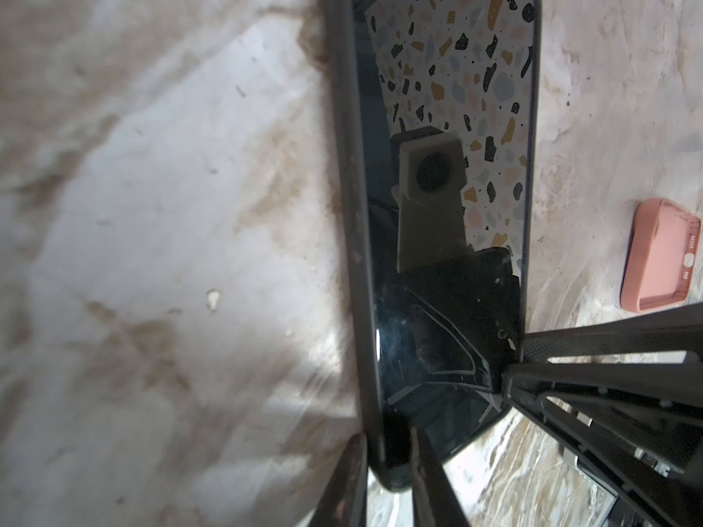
Q: If you covered the half of the photo that does show the part of the pink case near (667, 229), which half would stay visible, left or right?
A: Left.
Q: Where should a robot be, left or right of the pink case near (667, 229), to pull it away from the side edge of the picture it's nearest?
A: Left.
